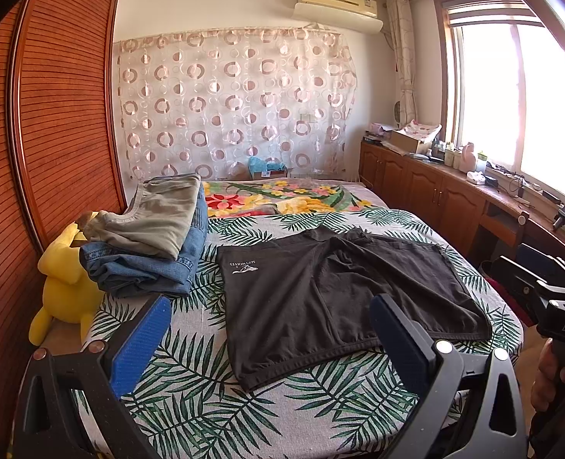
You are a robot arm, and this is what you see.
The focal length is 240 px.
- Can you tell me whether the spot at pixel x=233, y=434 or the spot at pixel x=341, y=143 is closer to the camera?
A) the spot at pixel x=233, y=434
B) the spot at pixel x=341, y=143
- A
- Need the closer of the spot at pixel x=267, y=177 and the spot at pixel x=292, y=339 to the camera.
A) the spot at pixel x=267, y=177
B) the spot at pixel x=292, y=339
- B
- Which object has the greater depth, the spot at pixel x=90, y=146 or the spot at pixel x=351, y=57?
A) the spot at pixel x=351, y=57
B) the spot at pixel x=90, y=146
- A
